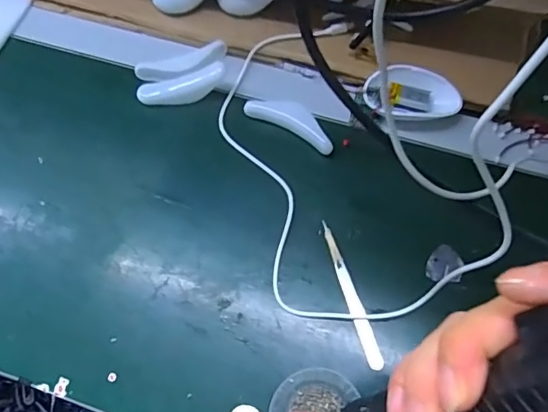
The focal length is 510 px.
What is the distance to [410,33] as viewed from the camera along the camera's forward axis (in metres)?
0.502

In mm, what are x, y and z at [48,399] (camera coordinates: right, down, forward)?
(-401, 344, 913)

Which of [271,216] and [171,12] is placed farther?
[171,12]

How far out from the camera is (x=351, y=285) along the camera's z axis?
0.418 meters

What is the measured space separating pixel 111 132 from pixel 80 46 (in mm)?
109

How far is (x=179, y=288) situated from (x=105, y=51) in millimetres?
251

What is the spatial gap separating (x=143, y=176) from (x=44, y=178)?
0.093 meters

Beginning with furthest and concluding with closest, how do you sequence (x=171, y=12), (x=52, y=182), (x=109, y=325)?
(x=171, y=12)
(x=52, y=182)
(x=109, y=325)

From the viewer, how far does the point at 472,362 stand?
18.1 cm

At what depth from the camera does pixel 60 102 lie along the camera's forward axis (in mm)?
493

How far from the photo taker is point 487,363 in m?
0.182

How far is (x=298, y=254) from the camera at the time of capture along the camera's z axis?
17.24 inches

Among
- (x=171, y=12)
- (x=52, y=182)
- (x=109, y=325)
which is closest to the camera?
(x=109, y=325)

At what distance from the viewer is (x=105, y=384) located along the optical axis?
1.350ft

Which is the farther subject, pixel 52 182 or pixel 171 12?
pixel 171 12

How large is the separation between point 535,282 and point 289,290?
272mm

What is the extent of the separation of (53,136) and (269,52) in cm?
22.2

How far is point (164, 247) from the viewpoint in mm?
444

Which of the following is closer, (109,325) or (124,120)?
(109,325)

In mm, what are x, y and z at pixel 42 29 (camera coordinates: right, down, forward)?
(-240, -182, 531)

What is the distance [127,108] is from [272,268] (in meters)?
0.204

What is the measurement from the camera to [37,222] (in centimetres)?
45.9

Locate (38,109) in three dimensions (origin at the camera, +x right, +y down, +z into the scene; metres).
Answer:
(-0.228, -0.093, 0.497)
